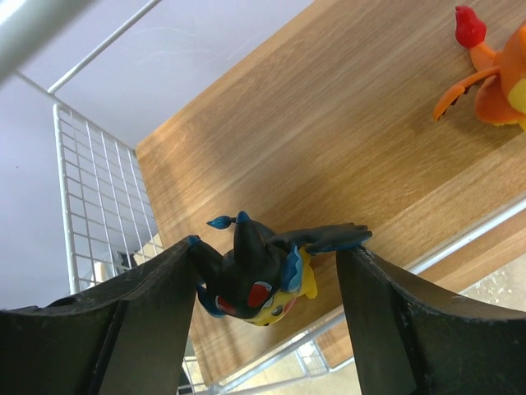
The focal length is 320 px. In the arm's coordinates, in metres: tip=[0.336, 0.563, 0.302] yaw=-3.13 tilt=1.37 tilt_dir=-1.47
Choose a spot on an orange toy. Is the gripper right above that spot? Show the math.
Orange toy: at (501, 74)
Going straight down, the gripper lands at: (266, 241)
Offset right in the image ≈ 0.105 m
Offset up in the image ≈ 0.047 m
Image right, in the arm's axes = (cos(yaw), sin(yaw)) = (cos(-3.13), sin(-3.13)) = (-1.000, -0.012)
Image up, in the arm's axes = (-sin(yaw), cos(yaw)) = (0.012, -1.000)
Move = offset right · image right + offset up · image up = 0.105 · (-1.000, -0.012) + 0.047 · (0.012, -1.000) = (-0.104, -0.048) m
New position = tip + move = (0.336, 0.563) + (-0.104, -0.048) = (0.232, 0.515) m
Distance to move = √((-0.104)² + (-0.048)²) = 0.115 m
Lined up (within 0.02 m)? 0.115 ≥ 0.02, so no
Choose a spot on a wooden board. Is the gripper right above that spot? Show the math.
Wooden board: at (316, 133)
Going straight down, the gripper lands at: (266, 241)
Offset right in the image ≈ 0.023 m
Offset up in the image ≈ 0.072 m
Image right, in the arm's axes = (cos(yaw), sin(yaw)) = (cos(-3.13), sin(-3.13)) = (-1.000, -0.012)
Image up, in the arm's axes = (-sin(yaw), cos(yaw)) = (0.012, -1.000)
Move = offset right · image right + offset up · image up = 0.023 · (-1.000, -0.012) + 0.072 · (0.012, -1.000) = (-0.022, -0.072) m
New position = tip + move = (0.336, 0.563) + (-0.022, -0.072) = (0.314, 0.491) m
Distance to move = √((-0.022)² + (-0.072)²) = 0.075 m
Lined up (within 0.02 m)? 0.075 ≥ 0.02, so no
